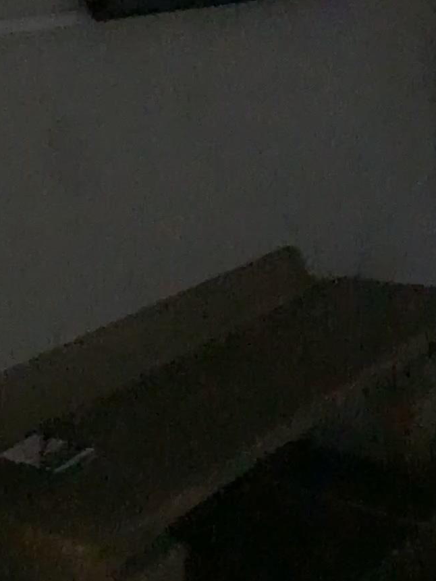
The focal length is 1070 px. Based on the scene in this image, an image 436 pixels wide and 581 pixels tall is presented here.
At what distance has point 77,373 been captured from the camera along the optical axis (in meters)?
2.70

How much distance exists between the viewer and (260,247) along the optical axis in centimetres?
333

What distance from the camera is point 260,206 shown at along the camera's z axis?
3.31m

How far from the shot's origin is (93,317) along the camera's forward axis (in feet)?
9.11

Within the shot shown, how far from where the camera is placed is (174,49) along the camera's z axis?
2901 mm

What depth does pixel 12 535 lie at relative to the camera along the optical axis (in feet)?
8.08

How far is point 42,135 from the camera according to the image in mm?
2559

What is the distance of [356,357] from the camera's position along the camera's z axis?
9.59ft

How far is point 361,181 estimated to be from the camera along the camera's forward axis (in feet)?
12.3
